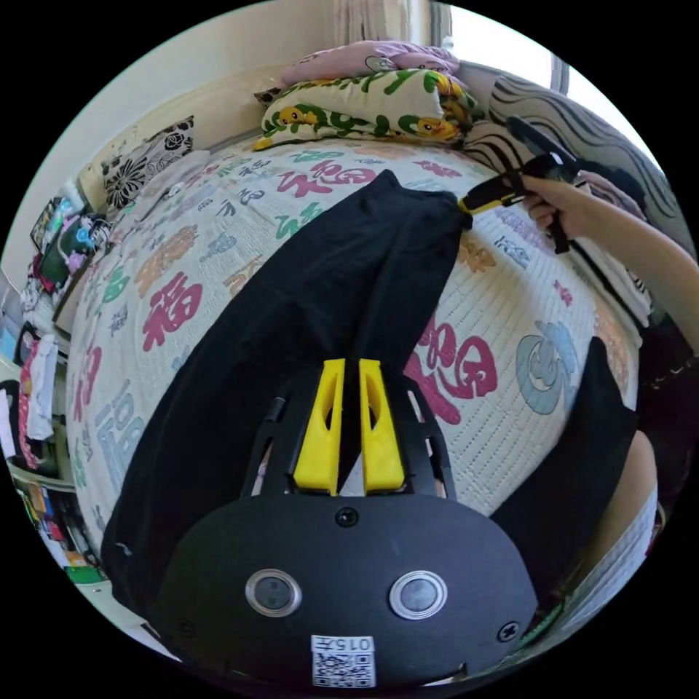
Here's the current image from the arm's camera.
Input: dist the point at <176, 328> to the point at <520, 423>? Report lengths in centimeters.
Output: 48 centimeters
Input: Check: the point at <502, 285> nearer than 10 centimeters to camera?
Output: no
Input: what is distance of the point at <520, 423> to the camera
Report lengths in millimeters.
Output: 178 millimeters
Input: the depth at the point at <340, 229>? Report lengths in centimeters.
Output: 29 centimeters
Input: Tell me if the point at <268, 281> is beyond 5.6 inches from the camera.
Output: yes
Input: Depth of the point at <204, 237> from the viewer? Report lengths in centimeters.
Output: 33 centimeters
